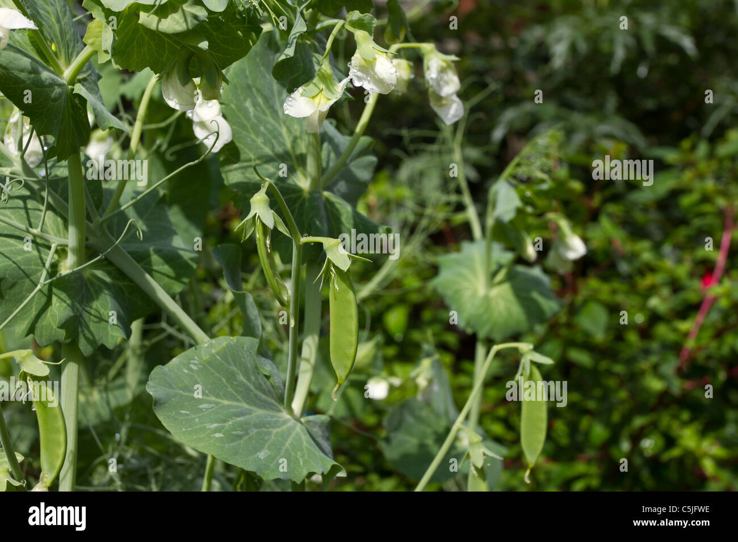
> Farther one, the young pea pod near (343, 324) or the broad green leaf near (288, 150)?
The broad green leaf is deeper.
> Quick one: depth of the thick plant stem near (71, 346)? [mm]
About 399 millimetres.
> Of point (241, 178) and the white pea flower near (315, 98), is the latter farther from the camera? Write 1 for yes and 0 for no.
0
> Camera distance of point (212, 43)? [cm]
That's 34.5 centimetres.
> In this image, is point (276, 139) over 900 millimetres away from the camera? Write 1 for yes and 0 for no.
0
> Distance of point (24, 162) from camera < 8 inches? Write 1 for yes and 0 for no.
0
